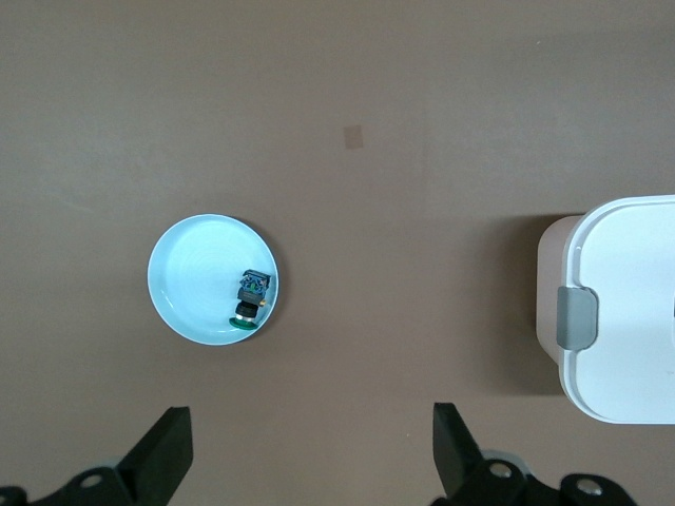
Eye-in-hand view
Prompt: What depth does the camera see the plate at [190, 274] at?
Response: 0.581 m

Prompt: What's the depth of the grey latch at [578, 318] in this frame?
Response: 0.410 m

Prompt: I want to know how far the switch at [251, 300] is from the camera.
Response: 0.550 m

